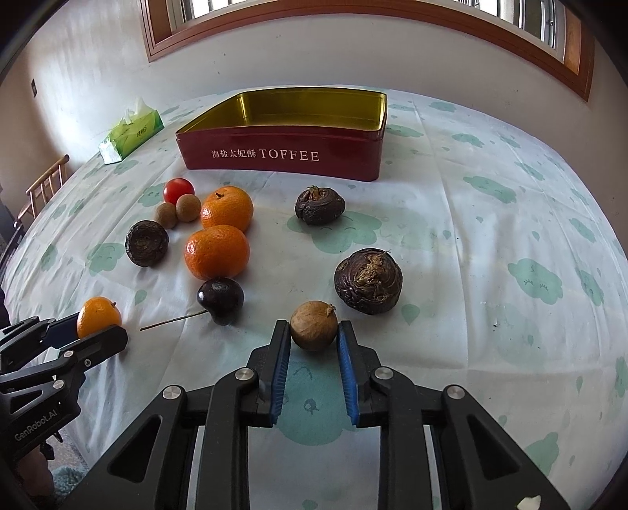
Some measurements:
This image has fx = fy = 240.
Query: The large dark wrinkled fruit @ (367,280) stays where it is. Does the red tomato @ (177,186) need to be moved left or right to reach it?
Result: Right
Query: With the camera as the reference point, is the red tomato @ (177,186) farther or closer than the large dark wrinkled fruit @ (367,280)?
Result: Farther
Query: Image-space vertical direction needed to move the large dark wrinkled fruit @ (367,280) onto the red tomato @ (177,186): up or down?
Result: Up
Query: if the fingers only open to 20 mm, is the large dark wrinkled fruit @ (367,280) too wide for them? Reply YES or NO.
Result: YES
